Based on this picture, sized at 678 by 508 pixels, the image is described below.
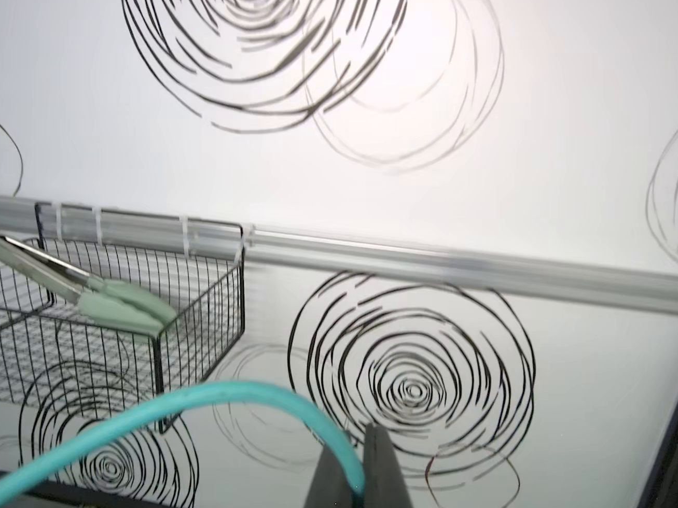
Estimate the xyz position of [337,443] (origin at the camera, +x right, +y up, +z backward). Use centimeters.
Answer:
(0.0, -4.0, -8.0)

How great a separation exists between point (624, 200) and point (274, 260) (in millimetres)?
394

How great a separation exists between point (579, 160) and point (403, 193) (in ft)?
0.590

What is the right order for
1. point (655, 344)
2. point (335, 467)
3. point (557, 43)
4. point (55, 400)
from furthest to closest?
point (55, 400), point (655, 344), point (557, 43), point (335, 467)

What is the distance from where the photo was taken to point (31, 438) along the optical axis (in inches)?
23.83

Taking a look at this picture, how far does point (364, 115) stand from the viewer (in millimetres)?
371

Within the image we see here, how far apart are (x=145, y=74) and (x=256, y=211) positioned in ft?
0.623

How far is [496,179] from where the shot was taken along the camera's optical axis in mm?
362

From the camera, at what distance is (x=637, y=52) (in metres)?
0.307

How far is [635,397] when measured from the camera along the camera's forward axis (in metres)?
0.398

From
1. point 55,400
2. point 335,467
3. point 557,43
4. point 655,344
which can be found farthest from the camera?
point 55,400

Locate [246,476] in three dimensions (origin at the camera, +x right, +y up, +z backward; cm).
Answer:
(-14.0, -31.5, -54.4)

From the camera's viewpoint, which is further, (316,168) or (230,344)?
(230,344)

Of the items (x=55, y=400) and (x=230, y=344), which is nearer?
(x=230, y=344)

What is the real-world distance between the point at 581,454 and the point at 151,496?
63.8 cm

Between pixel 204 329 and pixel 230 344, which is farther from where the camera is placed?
pixel 204 329

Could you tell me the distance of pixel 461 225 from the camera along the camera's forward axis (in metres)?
0.383

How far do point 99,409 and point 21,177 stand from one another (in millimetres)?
340

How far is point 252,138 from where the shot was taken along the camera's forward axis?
15.86 inches

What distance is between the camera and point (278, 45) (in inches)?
14.53

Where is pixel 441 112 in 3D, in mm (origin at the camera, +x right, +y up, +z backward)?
(107, 138, -355)

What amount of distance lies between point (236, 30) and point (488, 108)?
0.276 m

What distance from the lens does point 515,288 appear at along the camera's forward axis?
36.5 cm
